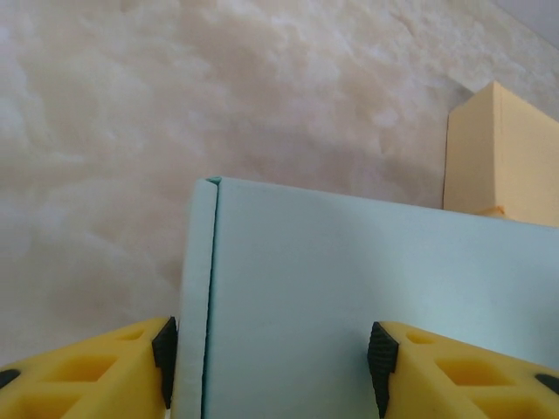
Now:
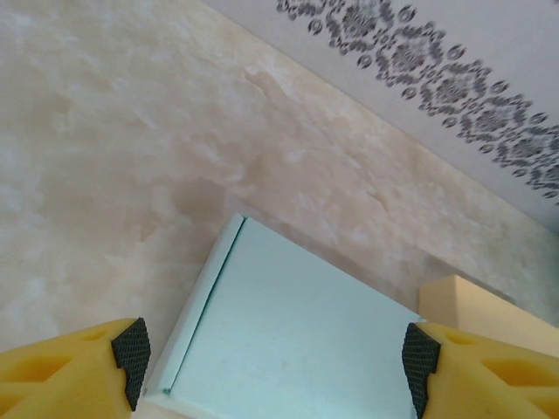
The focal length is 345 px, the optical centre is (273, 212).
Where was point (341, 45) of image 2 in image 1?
out of view
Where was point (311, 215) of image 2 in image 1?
[321, 22]
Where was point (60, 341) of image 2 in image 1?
on the gripper
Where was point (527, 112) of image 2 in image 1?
out of view
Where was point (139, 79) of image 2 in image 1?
out of view
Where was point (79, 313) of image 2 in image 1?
[51, 70]
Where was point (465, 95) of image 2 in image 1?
out of view
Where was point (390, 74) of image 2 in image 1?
out of view
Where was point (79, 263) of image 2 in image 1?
[48, 22]
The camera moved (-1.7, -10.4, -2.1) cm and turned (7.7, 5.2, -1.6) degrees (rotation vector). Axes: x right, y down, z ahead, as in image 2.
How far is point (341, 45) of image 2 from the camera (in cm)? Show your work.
In image 1: out of view, so can't triangulate
Depth by eye ≈ 33.2 cm
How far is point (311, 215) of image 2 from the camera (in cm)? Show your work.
In image 1: (321, 22)
Lens distortion: small
With the camera's turn undone = (321, 22) rotated by (-7.7, -5.2, 1.6) degrees = (292, 81)
Parallax in y = 81 - 215 = -134 px
Pixels from centre = 81 - 212 = -131 px
Depth = (focal length × move down - pixels from centre × move ahead) / parallax = (345 × (-10.4) - (-131) × (-2.1)) / (-134) = (-3588 - 275.1) / (-134) = -3863.1 / (-134) = 28.8 cm
